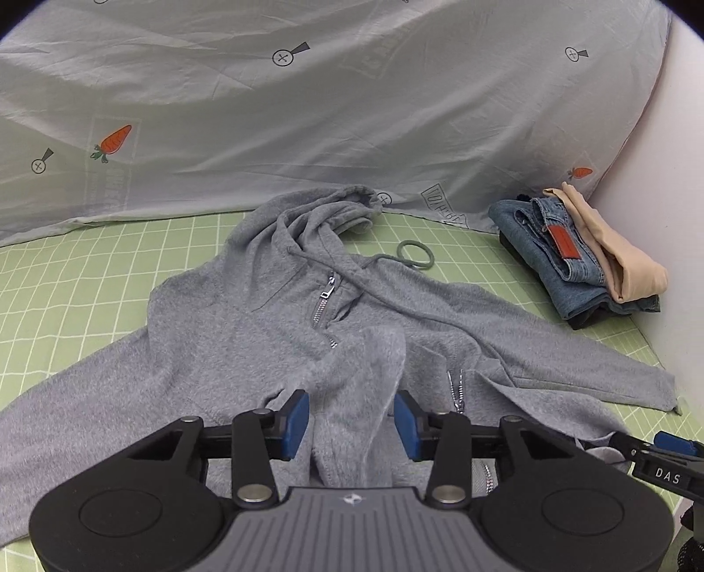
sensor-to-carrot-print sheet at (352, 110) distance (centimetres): 42.5
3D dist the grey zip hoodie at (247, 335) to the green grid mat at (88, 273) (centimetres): 25.0
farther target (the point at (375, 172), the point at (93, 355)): point at (375, 172)
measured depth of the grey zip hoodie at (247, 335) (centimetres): 30.3
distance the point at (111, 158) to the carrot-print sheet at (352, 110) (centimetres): 37.2
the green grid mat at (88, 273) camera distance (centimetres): 32.0
